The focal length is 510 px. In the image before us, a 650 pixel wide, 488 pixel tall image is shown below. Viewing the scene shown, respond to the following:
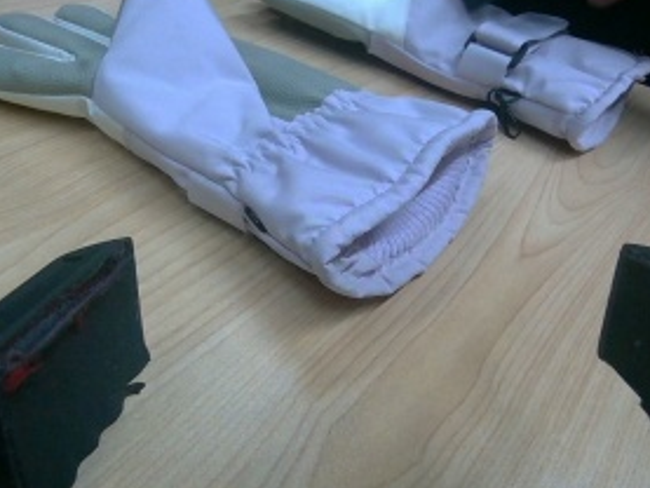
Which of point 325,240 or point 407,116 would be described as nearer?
point 325,240

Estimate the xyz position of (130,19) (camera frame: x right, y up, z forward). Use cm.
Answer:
(-7.9, 9.1, 20.7)

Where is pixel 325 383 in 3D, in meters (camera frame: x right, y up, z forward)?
(0.000, -0.040, 0.145)

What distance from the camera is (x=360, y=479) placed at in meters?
0.125

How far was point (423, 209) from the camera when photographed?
0.583ft

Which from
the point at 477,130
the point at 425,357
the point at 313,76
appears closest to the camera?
the point at 425,357

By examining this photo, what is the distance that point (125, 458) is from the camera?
0.398 ft

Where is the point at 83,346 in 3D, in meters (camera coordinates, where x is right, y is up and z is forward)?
(-0.035, -0.015, 0.073)

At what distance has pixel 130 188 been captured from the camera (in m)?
0.200

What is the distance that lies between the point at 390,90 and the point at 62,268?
0.247 m

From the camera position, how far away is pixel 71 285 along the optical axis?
0.074 meters

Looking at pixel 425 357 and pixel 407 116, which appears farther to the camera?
pixel 407 116

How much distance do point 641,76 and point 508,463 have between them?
0.231 meters

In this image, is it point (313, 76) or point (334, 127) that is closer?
point (334, 127)

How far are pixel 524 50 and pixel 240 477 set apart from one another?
0.818 feet

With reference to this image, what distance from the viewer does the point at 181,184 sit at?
0.184m

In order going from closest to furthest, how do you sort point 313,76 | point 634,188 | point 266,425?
point 266,425, point 313,76, point 634,188

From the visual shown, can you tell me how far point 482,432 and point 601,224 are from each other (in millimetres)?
130

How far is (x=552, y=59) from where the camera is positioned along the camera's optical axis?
269 millimetres

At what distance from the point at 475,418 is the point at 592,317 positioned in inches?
2.66

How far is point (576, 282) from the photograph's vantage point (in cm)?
19.2

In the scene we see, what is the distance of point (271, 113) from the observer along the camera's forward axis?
20.4cm

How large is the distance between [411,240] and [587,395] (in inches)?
2.83
